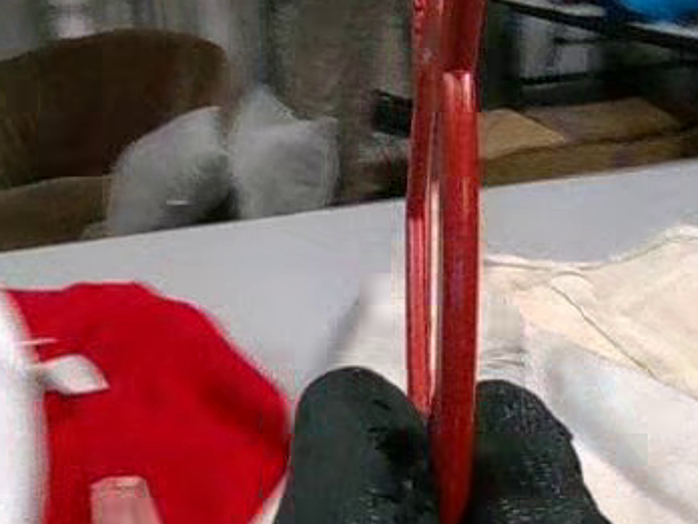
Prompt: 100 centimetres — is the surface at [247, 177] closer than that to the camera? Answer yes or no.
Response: No.

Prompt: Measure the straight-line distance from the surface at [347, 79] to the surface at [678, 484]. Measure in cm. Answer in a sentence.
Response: The straight-line distance between the surface at [347, 79] and the surface at [678, 484] is 109.7 centimetres.

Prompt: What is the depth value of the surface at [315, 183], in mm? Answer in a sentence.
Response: From where the picture was taken, the surface at [315, 183] is about 1236 millimetres away.

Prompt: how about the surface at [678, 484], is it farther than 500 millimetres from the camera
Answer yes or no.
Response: No.

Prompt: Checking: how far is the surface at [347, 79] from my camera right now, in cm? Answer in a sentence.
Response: The distance from the camera to the surface at [347, 79] is 125.5 centimetres.

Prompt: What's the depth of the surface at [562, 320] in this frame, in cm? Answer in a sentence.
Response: Relative to the camera, the surface at [562, 320] sits at a depth of 34.2 centimetres.

